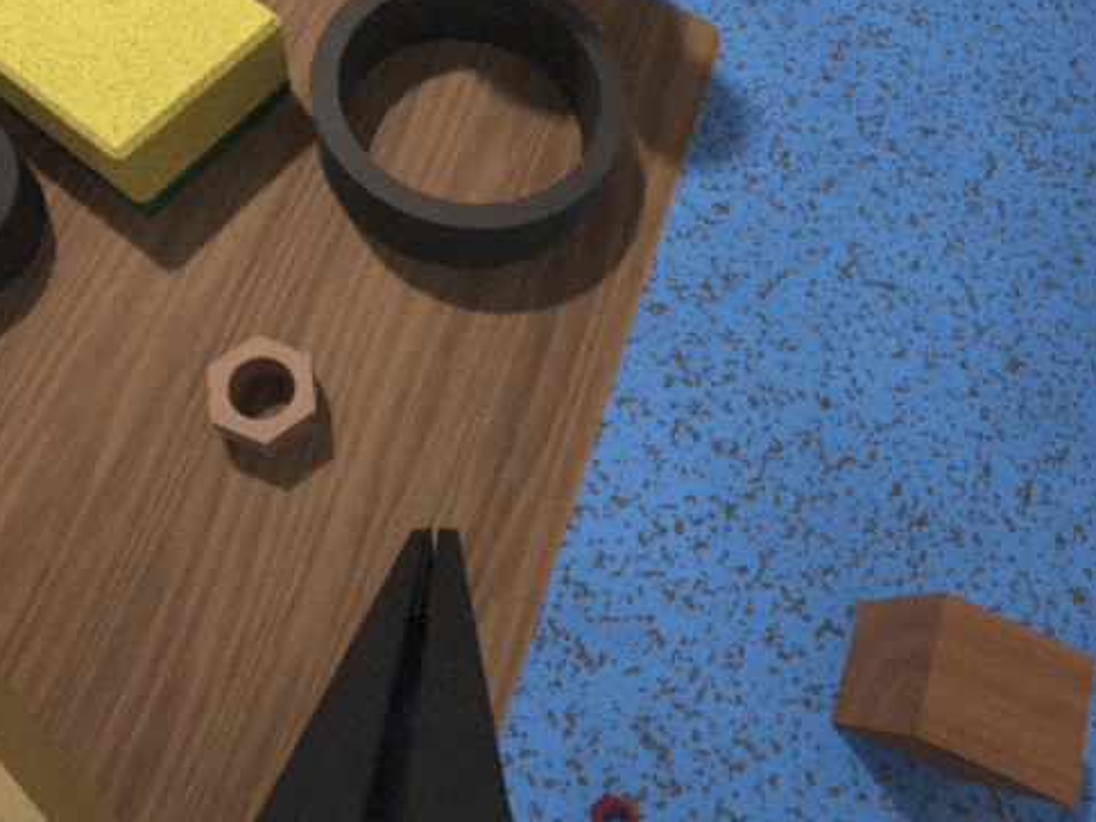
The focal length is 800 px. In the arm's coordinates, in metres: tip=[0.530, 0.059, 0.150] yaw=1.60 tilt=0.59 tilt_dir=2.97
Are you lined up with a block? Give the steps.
Block: pixel (968, 694)
Spot straight below the gripper: (419, 590)
Gap right in the image ≈ 0.121 m
Gap up in the image ≈ -0.028 m
Image right, in the arm's axes = (cos(yaw), sin(yaw)) = (cos(1.60), sin(1.60)) = (-0.029, 1.000)
Image up, in the arm's axes = (-sin(yaw), cos(yaw)) = (-1.000, -0.029)
Move = gap right * image right + gap up * image up = 0.121 * (-0.029, 1.000) + (-0.028) * (-1.000, -0.029) = (0.024, 0.122) m
New position = tip + move = (0.530, 0.059) + (0.024, 0.122) = (0.554, 0.181) m
Distance to move = sqrt(0.024^2 + 0.122^2) = 0.124 m
Lined up (within 0.02 m)? 0.124 >= 0.02, so no
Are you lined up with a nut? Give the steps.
Nut: pixel (259, 365)
Spot straight below the gripper: (419, 590)
Gap right in the image ≈ -0.043 m
Gap up in the image ≈ 0.058 m
Image right, in the arm's axes = (cos(yaw), sin(yaw)) = (cos(1.60), sin(1.60)) = (-0.029, 1.000)
Image up, in the arm's axes = (-sin(yaw), cos(yaw)) = (-1.000, -0.029)
Move = gap right * image right + gap up * image up = -0.043 * (-0.029, 1.000) + 0.058 * (-1.000, -0.029) = (-0.057, -0.045) m
New position = tip + move = (0.530, 0.059) + (-0.057, -0.045) = (0.473, 0.014) m
Distance to move = sqrt((-0.057)^2 + (-0.045)^2) = 0.073 m
Lined up (within 0.02 m)? 0.073 >= 0.02, so no
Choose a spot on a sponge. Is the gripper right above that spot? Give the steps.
Sponge: pixel (84, 23)
Spot straight below the gripper: (419, 590)
Gap right in the image ≈ -0.090 m
Gap up in the image ≈ 0.145 m
Image right, in the arm's axes = (cos(yaw), sin(yaw)) = (cos(1.60), sin(1.60)) = (-0.029, 1.000)
Image up, in the arm's axes = (-sin(yaw), cos(yaw)) = (-1.000, -0.029)
Move = gap right * image right + gap up * image up = -0.090 * (-0.029, 1.000) + 0.145 * (-1.000, -0.029) = (-0.142, -0.094) m
New position = tip + move = (0.530, 0.059) + (-0.142, -0.094) = (0.388, -0.035) m
Distance to move = sqrt((-0.142)^2 + (-0.094)^2) = 0.170 m
Lined up (within 0.02 m)? 0.170 >= 0.02, so no
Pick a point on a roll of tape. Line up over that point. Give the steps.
Roll of tape: pixel (481, 19)
Spot straight below the gripper: (419, 590)
Gap right in the image ≈ 0.018 m
Gap up in the image ≈ 0.176 m
Image right, in the arm's axes = (cos(yaw), sin(yaw)) = (cos(1.60), sin(1.60)) = (-0.029, 1.000)
Image up, in the arm's axes = (-sin(yaw), cos(yaw)) = (-1.000, -0.029)
Move = gap right * image right + gap up * image up = 0.018 * (-0.029, 1.000) + 0.176 * (-1.000, -0.029) = (-0.177, 0.013) m
New position = tip + move = (0.530, 0.059) + (-0.177, 0.013) = (0.353, 0.072) m
Distance to move = sqrt((-0.177)^2 + 0.013^2) = 0.177 m
Lined up already (within 0.02 m)? 0.177 >= 0.02, so no
